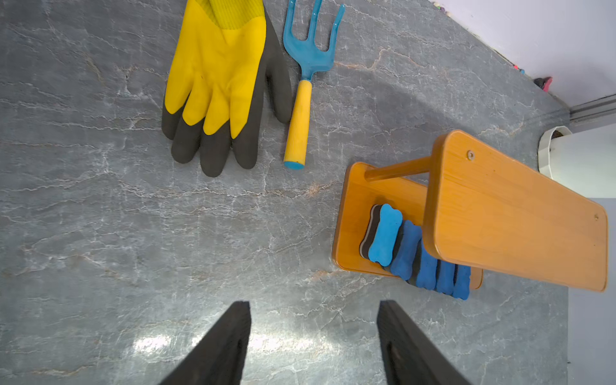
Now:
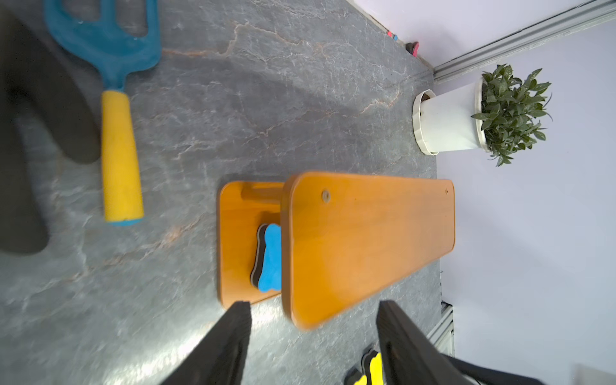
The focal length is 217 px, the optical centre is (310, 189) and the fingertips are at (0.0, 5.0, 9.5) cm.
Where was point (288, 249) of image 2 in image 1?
[437, 183]
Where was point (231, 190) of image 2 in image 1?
[358, 168]
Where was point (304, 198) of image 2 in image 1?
[454, 149]
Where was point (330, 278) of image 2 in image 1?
[465, 227]
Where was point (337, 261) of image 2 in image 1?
[473, 216]
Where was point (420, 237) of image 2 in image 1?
[559, 248]
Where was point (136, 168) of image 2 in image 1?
[307, 131]
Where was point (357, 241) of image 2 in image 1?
[492, 209]
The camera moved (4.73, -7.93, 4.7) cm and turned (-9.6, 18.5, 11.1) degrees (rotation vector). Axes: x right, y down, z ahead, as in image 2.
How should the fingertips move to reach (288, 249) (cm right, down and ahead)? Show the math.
Match in image 1: (437, 183)
Lens distortion: small
With the camera's turn undone = (437, 183) rotated by (9.6, -18.5, -11.1) degrees = (351, 133)
Shift in y = 133 - 249 = -116 px
Pixels from centre = 133 - 189 = -56 px
Depth = (focal length * move down - pixels from centre * move ahead) / shift = (217 * (-7.93) - (-56) * 4.7) / (-116) = (-1720.81 - (-263.2)) / (-116) = -1457.61 / (-116) = 12.6 cm
Right of the camera ≈ -1.3 cm
Down from the camera ≈ 3.3 cm
Offset = (right, down, depth) - fingertips = (-1.3, 3.3, 12.6) - (0.0, 5.0, 9.5) = (-1.3, -1.7, 3.1) cm
Between the fingers? no
